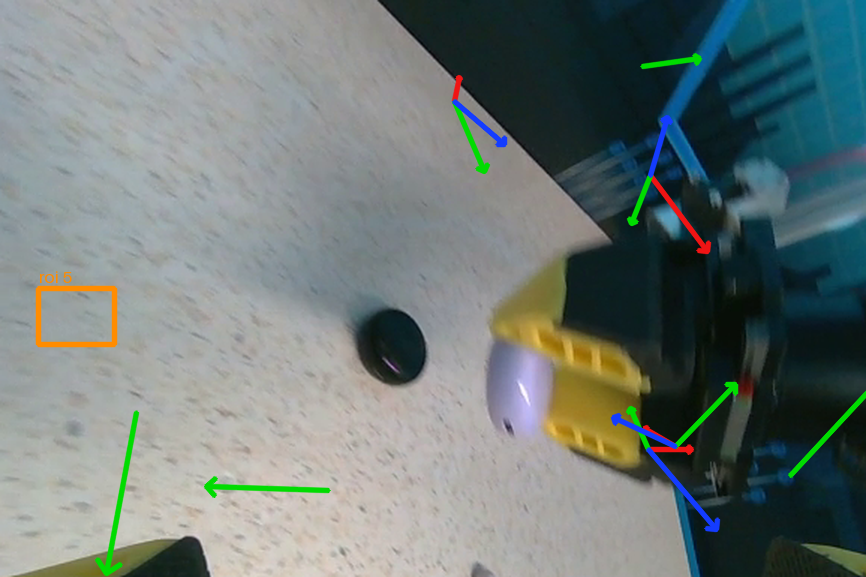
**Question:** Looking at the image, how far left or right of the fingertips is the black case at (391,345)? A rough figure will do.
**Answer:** About 2 inches left, I think.

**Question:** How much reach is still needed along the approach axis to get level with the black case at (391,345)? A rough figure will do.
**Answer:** The black case at (391,345): 10 inches.

